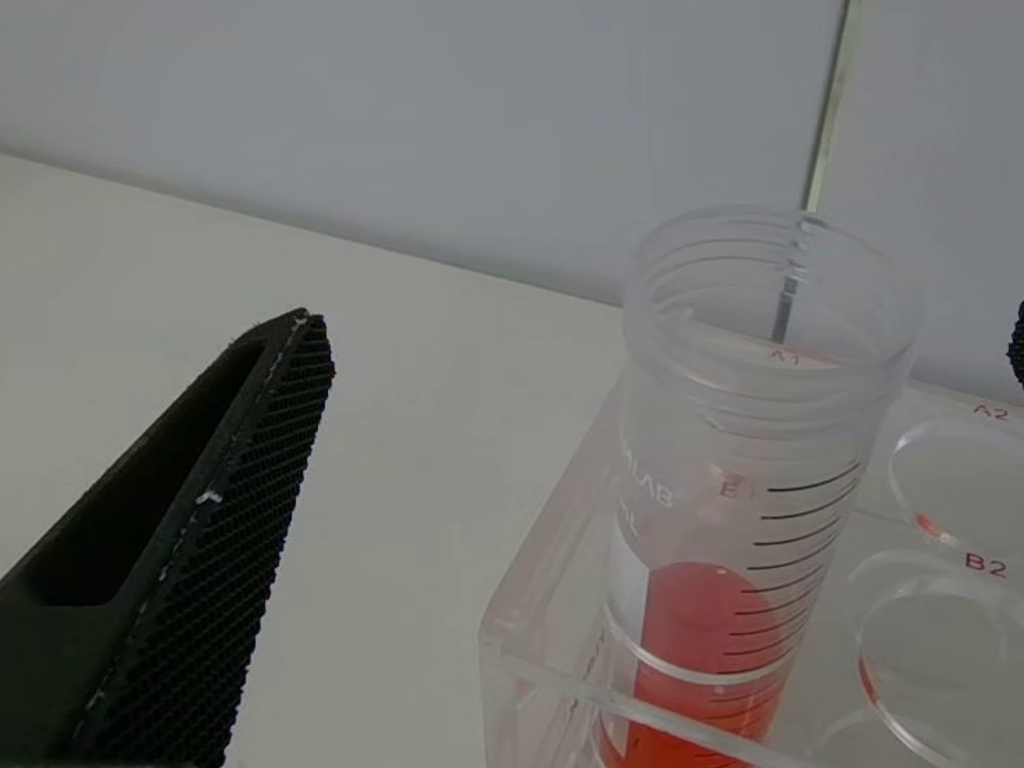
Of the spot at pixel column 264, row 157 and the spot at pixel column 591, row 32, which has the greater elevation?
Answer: The spot at pixel column 591, row 32 is higher.
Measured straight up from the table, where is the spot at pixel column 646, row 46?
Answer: Its height is 86 millimeters.
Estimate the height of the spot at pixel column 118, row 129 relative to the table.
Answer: Its height is 22 millimeters.
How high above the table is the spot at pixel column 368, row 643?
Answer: Its height is 0 millimeters.
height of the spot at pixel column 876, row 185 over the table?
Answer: It's 58 millimeters up.
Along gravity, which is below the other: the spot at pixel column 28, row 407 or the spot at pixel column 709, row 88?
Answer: It's the spot at pixel column 28, row 407.
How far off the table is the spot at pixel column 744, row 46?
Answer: It's 91 millimeters up.
